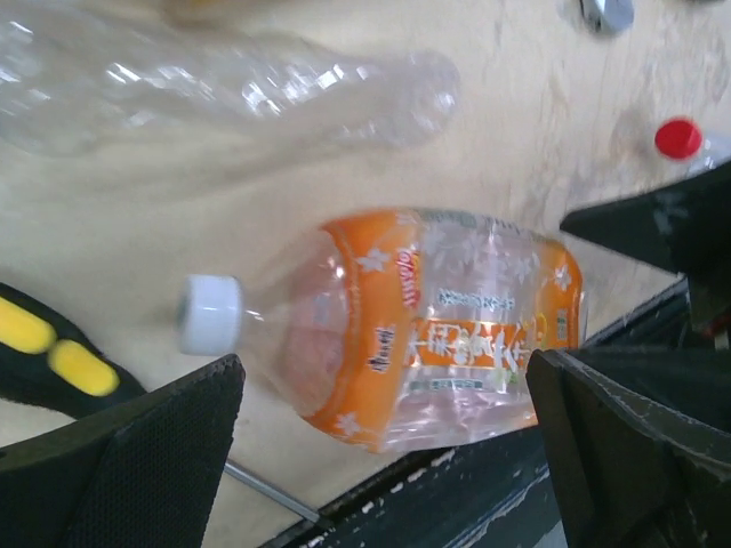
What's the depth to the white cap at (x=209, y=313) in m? Approximately 0.176m
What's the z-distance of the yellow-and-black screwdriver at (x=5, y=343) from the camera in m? Approximately 0.150m
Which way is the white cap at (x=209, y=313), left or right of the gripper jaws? Left
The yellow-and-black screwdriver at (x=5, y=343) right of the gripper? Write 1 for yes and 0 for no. 0
